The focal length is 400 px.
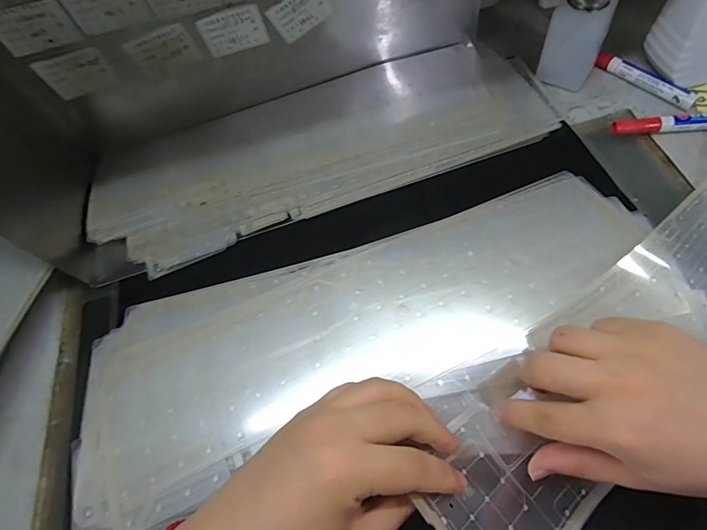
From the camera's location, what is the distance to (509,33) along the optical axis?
18.95 inches

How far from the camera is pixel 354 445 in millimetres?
202

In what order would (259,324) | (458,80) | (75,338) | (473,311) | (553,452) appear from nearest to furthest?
(553,452) → (473,311) → (259,324) → (75,338) → (458,80)

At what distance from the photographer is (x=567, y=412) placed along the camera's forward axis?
20.6cm

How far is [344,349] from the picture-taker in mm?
286

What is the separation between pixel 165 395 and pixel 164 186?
0.764 feet

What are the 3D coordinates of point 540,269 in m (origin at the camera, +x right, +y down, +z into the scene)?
(0.142, 0.003, 0.287)

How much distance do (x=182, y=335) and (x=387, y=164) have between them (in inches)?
9.35

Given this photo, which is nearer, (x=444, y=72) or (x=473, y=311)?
(x=473, y=311)

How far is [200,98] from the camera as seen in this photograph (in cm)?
46.8

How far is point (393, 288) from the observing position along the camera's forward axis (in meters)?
0.300

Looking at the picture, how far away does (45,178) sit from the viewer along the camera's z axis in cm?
40.6

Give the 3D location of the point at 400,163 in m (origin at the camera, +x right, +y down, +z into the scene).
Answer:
(0.048, -0.101, 0.395)

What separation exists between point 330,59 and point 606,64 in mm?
316

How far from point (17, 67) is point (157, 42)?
12.6cm

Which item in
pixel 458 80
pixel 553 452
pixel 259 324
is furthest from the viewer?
pixel 458 80

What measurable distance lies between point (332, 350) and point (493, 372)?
0.113 meters

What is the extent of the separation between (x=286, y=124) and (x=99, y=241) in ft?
0.722

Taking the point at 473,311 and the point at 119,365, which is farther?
the point at 119,365

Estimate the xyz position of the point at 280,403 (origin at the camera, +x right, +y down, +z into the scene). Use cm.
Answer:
(-4.8, 9.4, 27.7)

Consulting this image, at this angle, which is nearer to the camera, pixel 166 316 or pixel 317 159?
pixel 166 316

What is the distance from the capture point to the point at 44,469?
33.7 cm

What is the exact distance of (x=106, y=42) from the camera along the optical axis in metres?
0.393
